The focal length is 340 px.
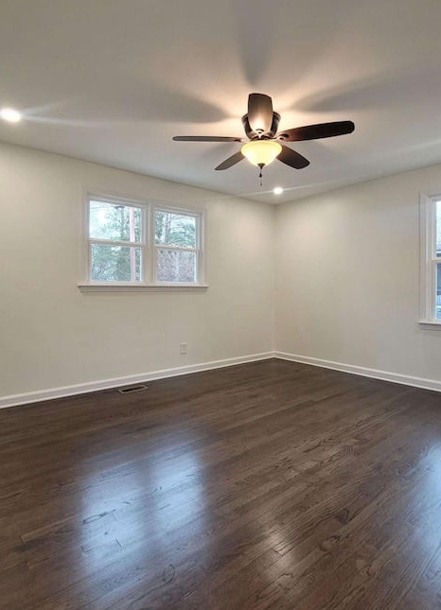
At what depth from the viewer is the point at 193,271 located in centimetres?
512

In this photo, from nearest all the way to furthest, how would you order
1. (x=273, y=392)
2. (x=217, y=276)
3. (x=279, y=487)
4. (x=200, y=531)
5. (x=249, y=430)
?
(x=200, y=531)
(x=279, y=487)
(x=249, y=430)
(x=273, y=392)
(x=217, y=276)

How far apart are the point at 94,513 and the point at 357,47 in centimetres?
315

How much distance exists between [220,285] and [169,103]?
2988 mm

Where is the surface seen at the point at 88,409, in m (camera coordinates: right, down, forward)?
(-1.33, 1.05, 3.59)

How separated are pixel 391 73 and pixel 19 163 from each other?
358cm

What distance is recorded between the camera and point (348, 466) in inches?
94.2

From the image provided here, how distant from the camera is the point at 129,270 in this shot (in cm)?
448

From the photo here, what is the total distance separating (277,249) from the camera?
236 inches

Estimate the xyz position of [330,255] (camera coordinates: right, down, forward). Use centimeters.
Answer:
(171, -77, 518)

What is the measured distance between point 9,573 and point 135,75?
292 cm

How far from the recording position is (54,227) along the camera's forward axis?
3.88 meters

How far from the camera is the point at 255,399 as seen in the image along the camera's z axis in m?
3.83

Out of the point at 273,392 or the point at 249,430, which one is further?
the point at 273,392

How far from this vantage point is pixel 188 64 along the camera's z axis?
2.22m

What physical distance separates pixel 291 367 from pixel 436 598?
399cm

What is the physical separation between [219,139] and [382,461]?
2698mm

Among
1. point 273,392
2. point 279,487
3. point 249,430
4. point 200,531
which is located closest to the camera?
point 200,531

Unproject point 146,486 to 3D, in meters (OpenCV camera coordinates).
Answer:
(-0.46, 1.13, 2.22)

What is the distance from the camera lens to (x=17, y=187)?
12.0ft

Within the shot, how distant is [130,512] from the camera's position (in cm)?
197

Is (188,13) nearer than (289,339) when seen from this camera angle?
Yes

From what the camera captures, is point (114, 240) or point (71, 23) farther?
point (114, 240)
